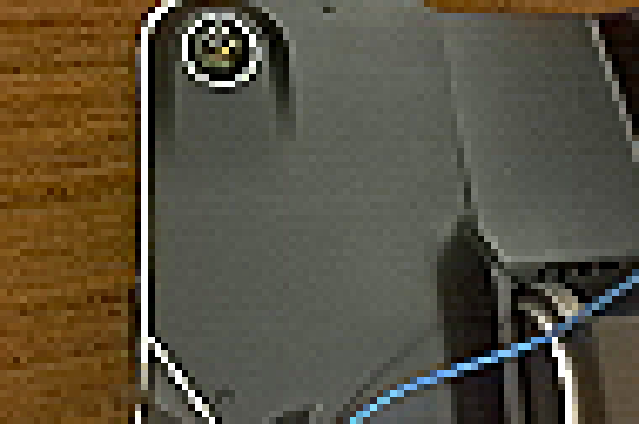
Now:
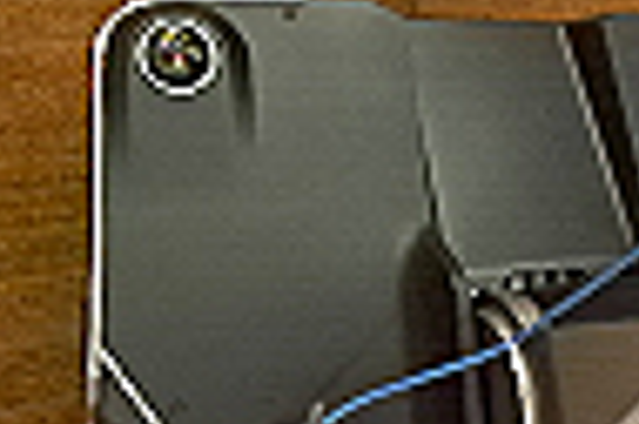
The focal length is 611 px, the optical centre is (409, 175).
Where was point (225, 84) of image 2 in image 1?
[265, 77]
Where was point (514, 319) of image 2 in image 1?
[555, 312]
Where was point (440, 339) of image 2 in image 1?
[481, 332]
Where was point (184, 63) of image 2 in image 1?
[225, 57]
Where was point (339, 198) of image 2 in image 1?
[378, 191]
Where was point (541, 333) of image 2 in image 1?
[582, 325]
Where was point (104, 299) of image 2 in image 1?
[151, 286]
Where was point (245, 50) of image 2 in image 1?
[285, 44]
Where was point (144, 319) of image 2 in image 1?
[191, 308]
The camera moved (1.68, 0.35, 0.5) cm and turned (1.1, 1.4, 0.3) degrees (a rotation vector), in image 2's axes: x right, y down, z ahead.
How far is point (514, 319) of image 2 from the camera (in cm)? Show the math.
Match in image 1: (555, 312)
Lens distortion: small
Corrected for the turn = (555, 312) rotated by (-1.1, -1.4, -0.3) degrees = (541, 323)
Shift in x = 541 - 514 = 27 px
Pixels from centre = 541 - 409 = 132 px
Depth = (focal length * move right - pixels from centre * move ahead) / shift = (611 * 1.68 - 132 * 0.5) / 27 = (1026.48 - 66) / 27 = 960.48 / 27 = 35.6 cm
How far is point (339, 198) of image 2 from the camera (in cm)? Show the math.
Match in image 1: (378, 191)
Lens distortion: small
Corrected for the turn = (378, 191) rotated by (-1.1, -1.4, -0.3) degrees = (363, 203)
Shift in x = 363 - 339 = 24 px
Pixels from centre = 363 - 409 = -46 px
Depth = (focal length * move right - pixels from centre * move ahead) / shift = (611 * 1.68 - (-46) * 0.5) / 24 = (1026.48 - (-23)) / 24 = 1049.48 / 24 = 43.7 cm
